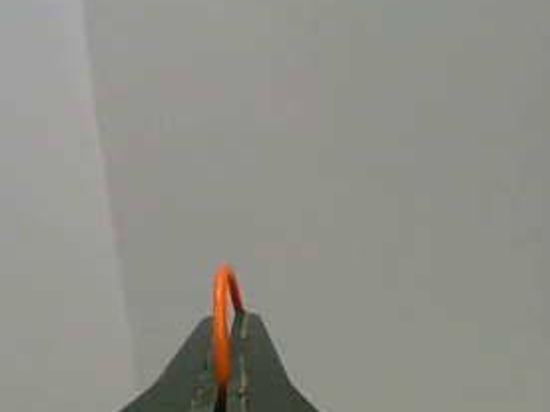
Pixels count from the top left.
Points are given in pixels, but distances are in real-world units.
<question>Please compute the straight-line distance between the point at <331, 12> and the point at <333, 363>. Answer in a sentence.</question>
<answer>As the crow flies, the point at <331, 12> to the point at <333, 363> is 284 mm.</answer>
<question>Give me the depth of the point at <86, 275>. Answer in a sentence.</question>
<answer>The distance from the camera to the point at <86, 275> is 782 mm.</answer>
<question>Which of the point at <238, 174> or the point at <331, 12> is the shorter distance from the camera? Answer in a sentence.</question>
<answer>Of the point at <238, 174> and the point at <331, 12>, the lower depth value goes to the point at <331, 12>.</answer>
<question>Which is farther away in this picture, the point at <305, 217> or the point at <264, 357>? Answer in a sentence.</question>
<answer>Seen from the camera, of the point at <305, 217> and the point at <264, 357> the further one is the point at <305, 217>.</answer>
<question>Tell me if the point at <403, 385> is nearer to the camera than 1500 mm. True or false?</question>
<answer>True</answer>
<question>How far away does the point at <333, 363> sit from the point where this was shot? Answer in a sentence.</question>
<answer>Looking through the camera, the point at <333, 363> is about 656 mm away.</answer>
<question>Calculate the distance from the point at <238, 174> to the point at <305, 217>. Answer in a sentence.</question>
<answer>The segment joining the point at <238, 174> and the point at <305, 217> has a length of 72 mm.</answer>
